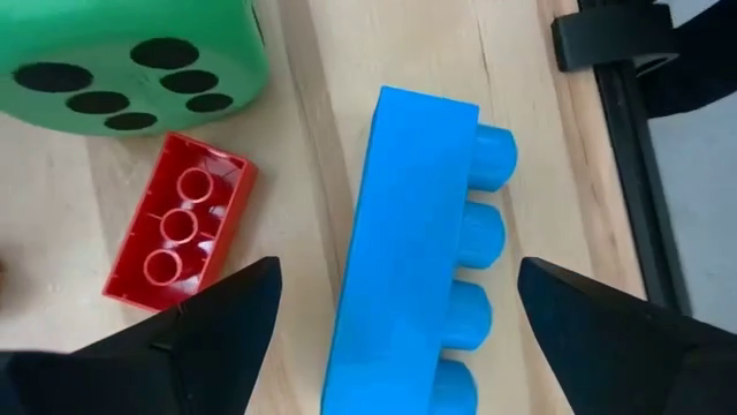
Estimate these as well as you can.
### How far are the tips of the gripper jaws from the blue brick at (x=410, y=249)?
Around 2.8 centimetres, I'd say.

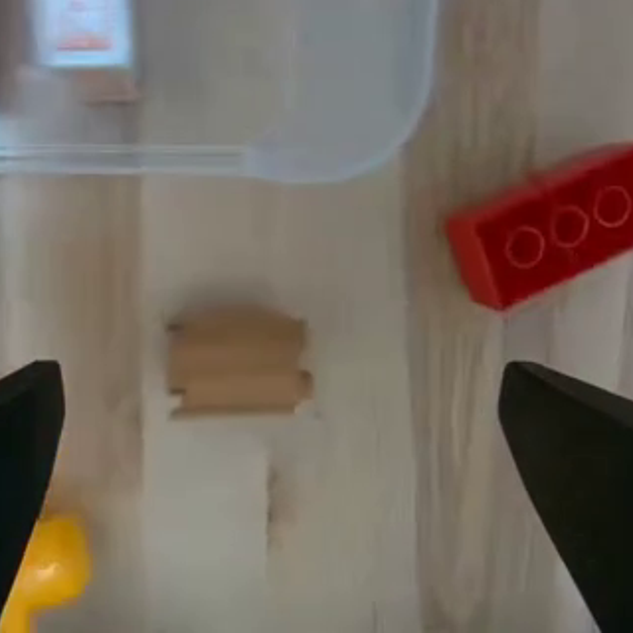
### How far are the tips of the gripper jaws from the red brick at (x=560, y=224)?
Around 14.2 centimetres, I'd say.

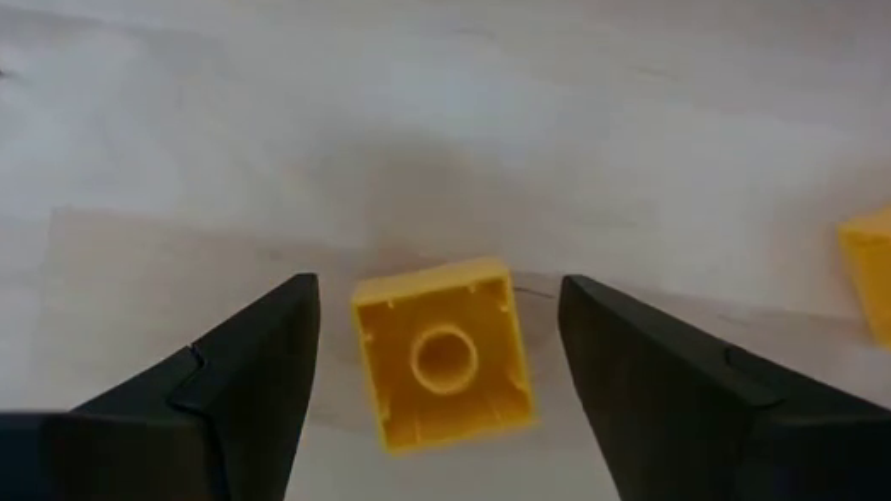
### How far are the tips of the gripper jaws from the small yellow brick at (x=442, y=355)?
Around 1.1 centimetres, I'd say.

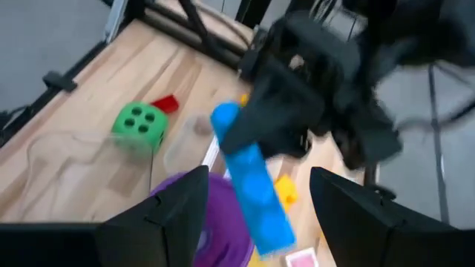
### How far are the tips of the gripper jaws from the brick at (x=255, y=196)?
Around 8.0 centimetres, I'd say.

